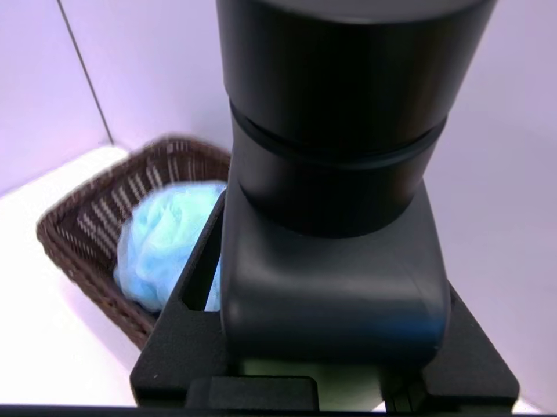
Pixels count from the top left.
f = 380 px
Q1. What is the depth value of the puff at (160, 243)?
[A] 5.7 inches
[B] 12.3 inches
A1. B

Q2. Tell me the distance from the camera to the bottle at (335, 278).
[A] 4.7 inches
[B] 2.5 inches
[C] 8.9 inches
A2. B

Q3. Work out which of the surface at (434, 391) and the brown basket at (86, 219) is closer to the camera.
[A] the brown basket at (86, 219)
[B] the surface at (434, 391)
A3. B

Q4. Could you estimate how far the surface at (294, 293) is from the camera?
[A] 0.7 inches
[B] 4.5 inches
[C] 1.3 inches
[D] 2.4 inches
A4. D

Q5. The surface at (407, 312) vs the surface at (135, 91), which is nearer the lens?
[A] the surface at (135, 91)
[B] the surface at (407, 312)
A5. B

